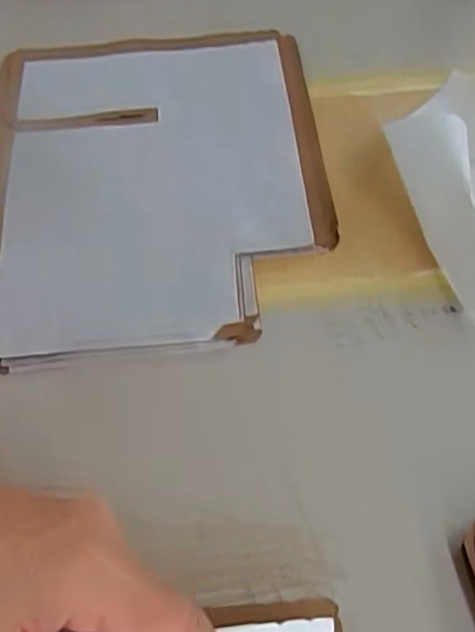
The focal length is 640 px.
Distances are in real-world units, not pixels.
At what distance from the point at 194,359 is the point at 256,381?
36mm

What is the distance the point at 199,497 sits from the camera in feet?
0.996

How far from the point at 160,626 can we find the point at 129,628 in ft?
0.034

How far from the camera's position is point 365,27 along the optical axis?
21.20 inches

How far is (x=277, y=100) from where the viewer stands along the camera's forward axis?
0.423 m

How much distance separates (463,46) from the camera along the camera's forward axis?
1.695ft

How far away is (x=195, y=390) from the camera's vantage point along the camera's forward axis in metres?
0.334

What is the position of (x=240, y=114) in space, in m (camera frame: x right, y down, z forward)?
(0.004, -0.130, 0.422)

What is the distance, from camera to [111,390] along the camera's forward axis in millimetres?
337

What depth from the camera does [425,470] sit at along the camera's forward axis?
0.992 ft

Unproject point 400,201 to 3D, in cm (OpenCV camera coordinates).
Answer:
(10.0, -6.9, 38.6)

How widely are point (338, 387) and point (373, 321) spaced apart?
0.044 metres

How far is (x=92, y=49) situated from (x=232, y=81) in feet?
0.358

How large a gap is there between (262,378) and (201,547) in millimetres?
90

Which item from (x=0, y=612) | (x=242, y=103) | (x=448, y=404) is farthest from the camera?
(x=242, y=103)

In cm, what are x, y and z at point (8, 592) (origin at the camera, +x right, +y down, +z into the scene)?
(-7.2, 8.9, 20.8)

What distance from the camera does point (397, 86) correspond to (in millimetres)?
440

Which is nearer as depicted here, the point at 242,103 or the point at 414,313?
the point at 414,313

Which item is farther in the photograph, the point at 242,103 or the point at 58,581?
the point at 242,103

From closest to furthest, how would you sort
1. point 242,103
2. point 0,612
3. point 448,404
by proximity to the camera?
point 0,612 → point 448,404 → point 242,103

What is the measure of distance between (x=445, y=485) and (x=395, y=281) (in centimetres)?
11.9

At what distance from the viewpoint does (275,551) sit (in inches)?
11.29

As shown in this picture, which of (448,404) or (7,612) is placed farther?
(448,404)
